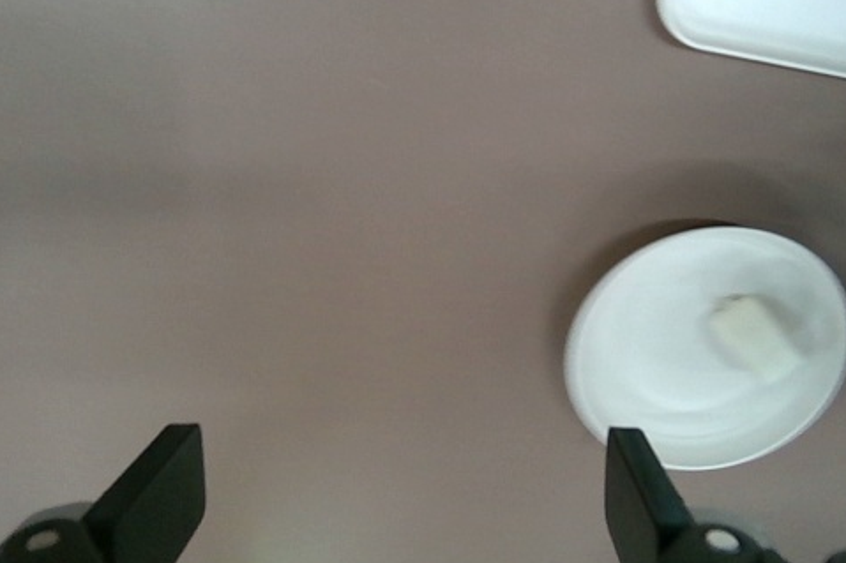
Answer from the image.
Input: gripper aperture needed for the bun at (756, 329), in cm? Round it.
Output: 4
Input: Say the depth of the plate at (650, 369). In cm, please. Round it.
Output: 52
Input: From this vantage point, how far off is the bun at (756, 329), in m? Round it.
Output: 0.50
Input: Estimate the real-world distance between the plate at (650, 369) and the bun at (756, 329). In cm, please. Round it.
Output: 8
